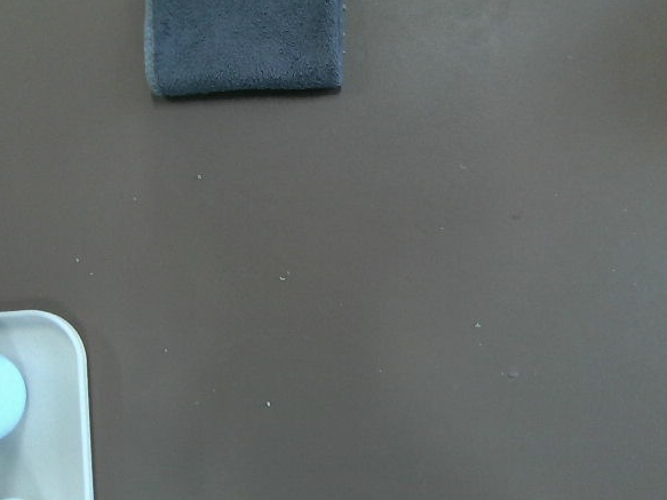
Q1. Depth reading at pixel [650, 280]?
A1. Close to 30.6 cm.

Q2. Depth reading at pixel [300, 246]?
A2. Close to 33.1 cm.

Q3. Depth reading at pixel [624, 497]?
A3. Close to 30.1 cm.

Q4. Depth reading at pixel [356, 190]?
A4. Close to 32.9 cm.

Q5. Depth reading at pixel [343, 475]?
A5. Close to 32.0 cm.

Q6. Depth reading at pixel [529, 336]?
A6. Close to 31.2 cm.

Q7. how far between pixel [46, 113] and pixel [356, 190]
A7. About 21.4 cm, straight-line.

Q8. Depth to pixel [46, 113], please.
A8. 35.6 cm from the camera.

